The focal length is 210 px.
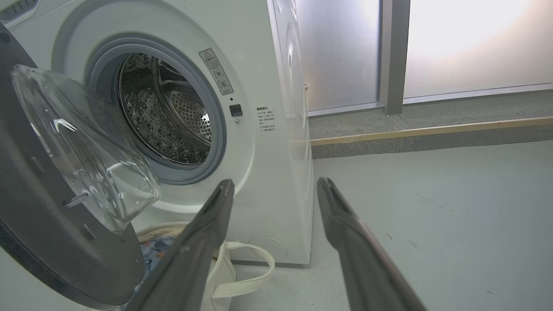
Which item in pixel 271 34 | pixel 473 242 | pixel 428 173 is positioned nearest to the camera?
pixel 271 34

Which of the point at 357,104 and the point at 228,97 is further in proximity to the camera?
the point at 357,104

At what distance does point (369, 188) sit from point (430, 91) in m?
0.819

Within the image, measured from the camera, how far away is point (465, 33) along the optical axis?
1.052 meters

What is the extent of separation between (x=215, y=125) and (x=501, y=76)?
5.251 feet

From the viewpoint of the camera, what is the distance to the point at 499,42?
3.429 ft

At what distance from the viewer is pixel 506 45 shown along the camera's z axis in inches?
41.05

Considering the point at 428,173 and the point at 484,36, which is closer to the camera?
the point at 428,173

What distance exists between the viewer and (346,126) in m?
1.158

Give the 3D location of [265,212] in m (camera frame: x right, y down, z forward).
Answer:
(-0.023, 0.138, 0.505)

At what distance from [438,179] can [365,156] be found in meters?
0.324

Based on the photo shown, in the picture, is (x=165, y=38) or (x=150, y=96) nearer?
(x=165, y=38)

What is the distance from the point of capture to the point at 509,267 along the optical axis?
489 mm

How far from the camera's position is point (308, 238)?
578mm

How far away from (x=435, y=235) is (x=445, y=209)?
0.131 metres

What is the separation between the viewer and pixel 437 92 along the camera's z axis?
4.008ft

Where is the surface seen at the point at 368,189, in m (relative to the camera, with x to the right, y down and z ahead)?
(0.377, 0.141, 0.859)

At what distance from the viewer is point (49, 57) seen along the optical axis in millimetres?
404

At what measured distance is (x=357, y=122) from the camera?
1.181 metres

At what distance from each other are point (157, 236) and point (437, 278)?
732 mm

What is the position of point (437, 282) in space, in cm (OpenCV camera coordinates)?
(40.0, 31.3, 50.3)

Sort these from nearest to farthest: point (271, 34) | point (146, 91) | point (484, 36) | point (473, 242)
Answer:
1. point (271, 34)
2. point (473, 242)
3. point (146, 91)
4. point (484, 36)

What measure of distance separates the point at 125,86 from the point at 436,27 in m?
1.414
